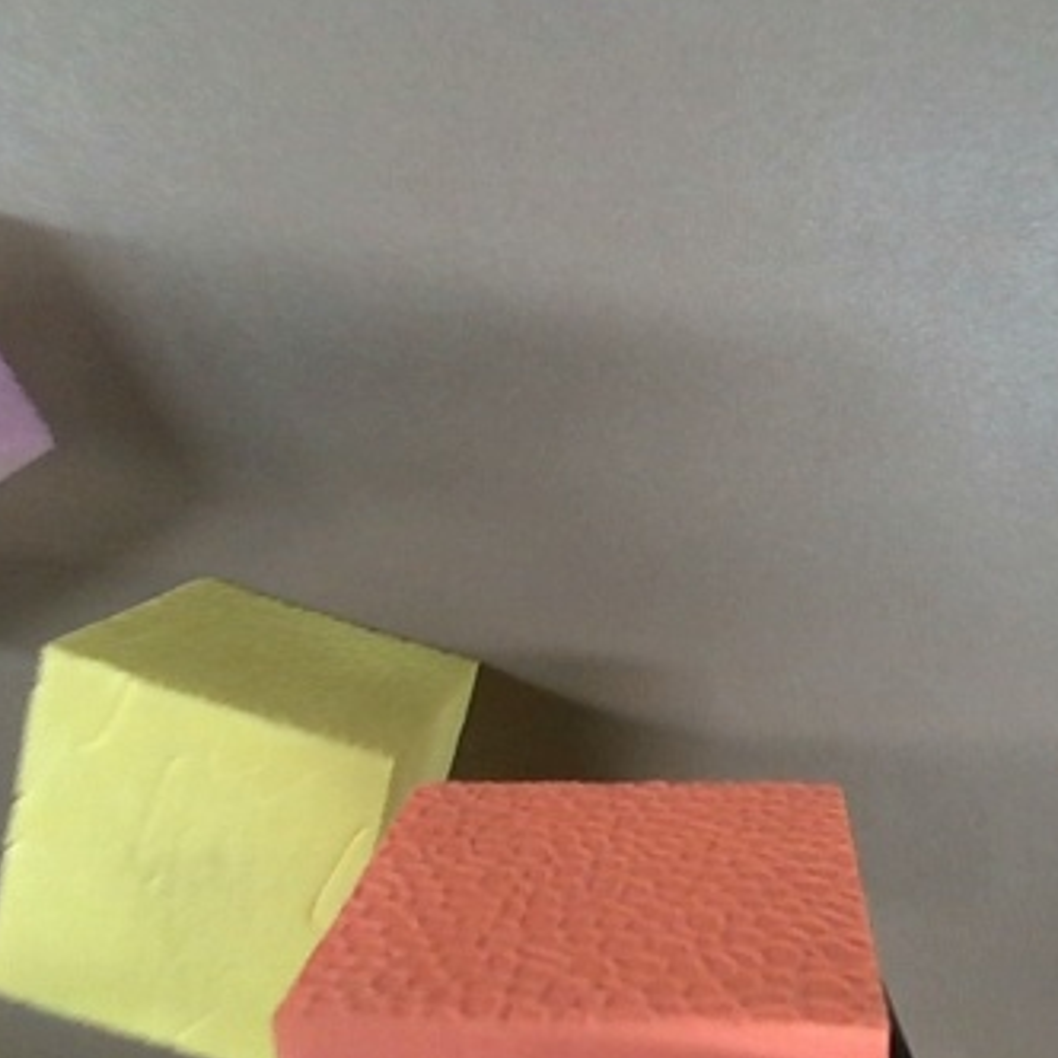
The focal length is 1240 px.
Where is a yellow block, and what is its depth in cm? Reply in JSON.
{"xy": [227, 744], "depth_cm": 19.5}
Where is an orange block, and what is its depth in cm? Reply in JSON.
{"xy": [581, 1040], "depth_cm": 11.9}
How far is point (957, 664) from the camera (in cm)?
24.3
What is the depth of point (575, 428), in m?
0.24
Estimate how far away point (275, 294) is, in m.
0.24
